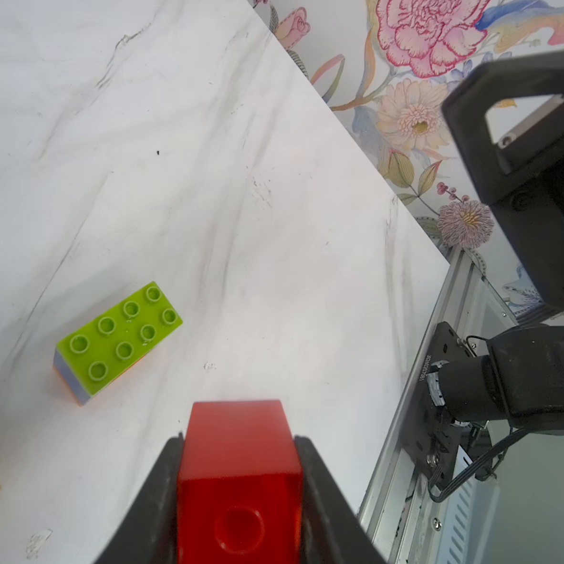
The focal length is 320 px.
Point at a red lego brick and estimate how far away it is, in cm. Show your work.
Pixel: (239, 478)
Opposite edges: (177, 484), (302, 484)
Size in pixels = 302 - 177 = 125 px
True size ≈ 2.8 cm
Distance from the camera = focal length × true size / size in pixels = 320 × 2.8 / 125 = 7.2 cm
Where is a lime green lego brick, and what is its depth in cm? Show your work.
Pixel: (109, 345)
Opposite edges: (104, 313), (137, 360)
Size in pixels = √((137 - 104)² + (360 - 313)²) = 57 px
True size ≈ 3.1 cm
Distance from the camera = focal length × true size / size in pixels = 320 × 3.1 / 57 = 17.4 cm
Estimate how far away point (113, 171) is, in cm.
28.7
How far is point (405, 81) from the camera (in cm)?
52.5
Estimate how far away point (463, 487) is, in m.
0.354
